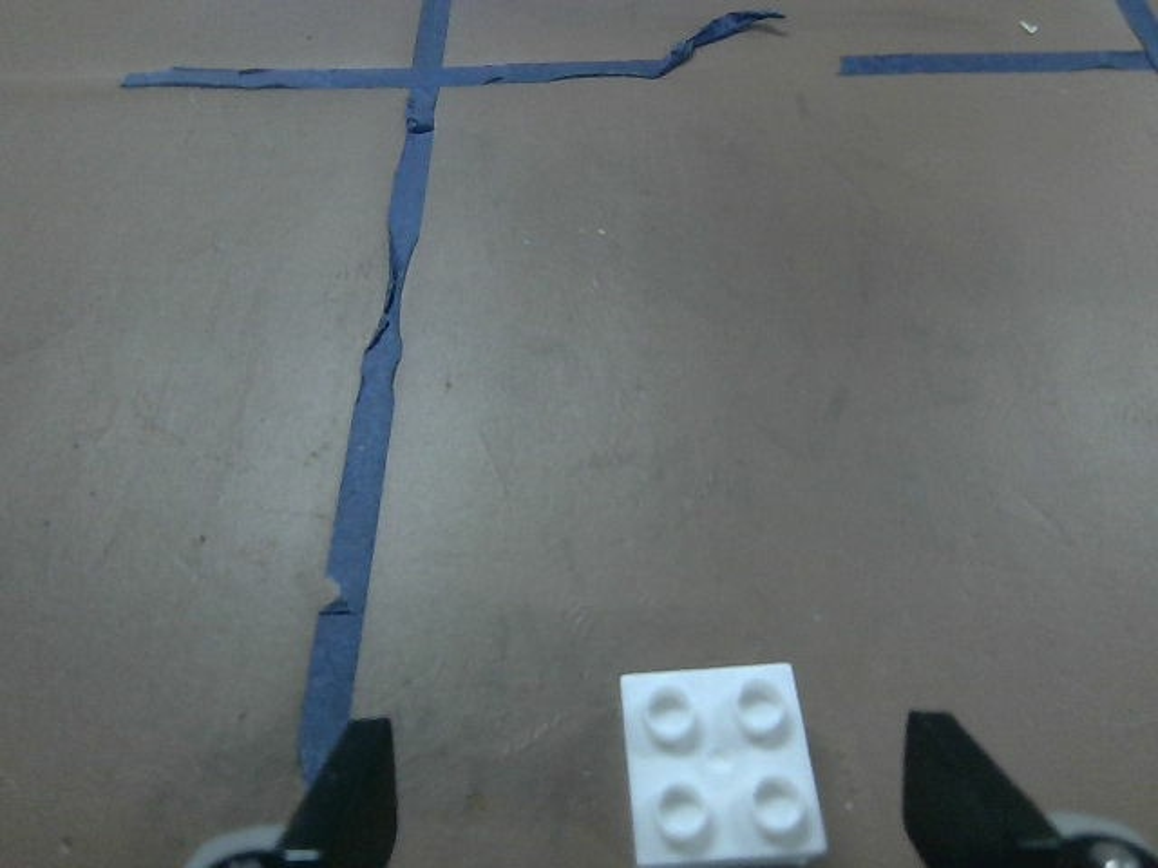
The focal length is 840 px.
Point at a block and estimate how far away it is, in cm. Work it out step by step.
Position in the image: (713, 736)
Edges: (628, 776), (810, 760)
Apparent span = sqrt((810 - 628)**2 + (776 - 760)**2) = 183 px
Actual span ~ 3.2 cm
Distance = focal length * actual span / apparent span = 840 * 3.2 / 183 = 14.7 cm
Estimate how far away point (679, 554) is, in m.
0.19
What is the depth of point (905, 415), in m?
0.21
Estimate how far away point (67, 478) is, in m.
0.20
